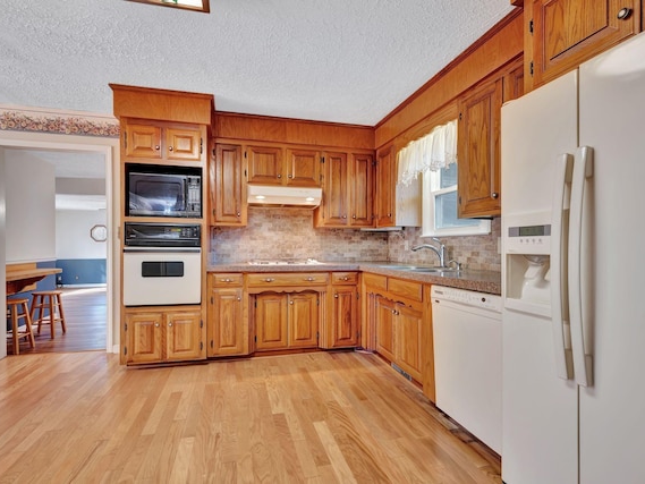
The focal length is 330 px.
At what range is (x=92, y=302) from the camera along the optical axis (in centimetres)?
670

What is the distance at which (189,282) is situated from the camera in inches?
119

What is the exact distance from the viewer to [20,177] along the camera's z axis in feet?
14.8

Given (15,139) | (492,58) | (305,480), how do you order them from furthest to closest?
(15,139) → (492,58) → (305,480)

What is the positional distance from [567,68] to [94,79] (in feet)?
10.4

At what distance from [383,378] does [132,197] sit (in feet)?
8.82

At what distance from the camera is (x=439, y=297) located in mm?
2126

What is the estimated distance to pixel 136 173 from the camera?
293 cm

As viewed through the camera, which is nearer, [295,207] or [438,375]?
[438,375]

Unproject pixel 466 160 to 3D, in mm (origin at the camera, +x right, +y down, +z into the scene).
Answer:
(998, -569, 2328)

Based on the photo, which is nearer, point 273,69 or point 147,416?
point 147,416

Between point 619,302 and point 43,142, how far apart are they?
174 inches

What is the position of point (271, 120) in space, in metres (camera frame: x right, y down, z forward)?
(-0.54, -1.27, 3.46)

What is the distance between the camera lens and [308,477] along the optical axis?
1569 mm

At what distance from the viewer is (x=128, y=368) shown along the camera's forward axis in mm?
2932

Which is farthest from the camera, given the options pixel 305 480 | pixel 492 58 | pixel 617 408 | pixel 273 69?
pixel 273 69

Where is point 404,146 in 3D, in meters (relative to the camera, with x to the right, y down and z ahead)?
(0.79, -0.93, 3.24)

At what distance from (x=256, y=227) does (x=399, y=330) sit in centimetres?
196

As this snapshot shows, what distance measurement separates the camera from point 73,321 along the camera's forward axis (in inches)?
196

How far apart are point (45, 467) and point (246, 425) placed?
0.99 meters

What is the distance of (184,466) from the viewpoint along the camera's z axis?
163 cm

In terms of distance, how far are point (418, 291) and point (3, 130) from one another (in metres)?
4.12

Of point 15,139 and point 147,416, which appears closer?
point 147,416
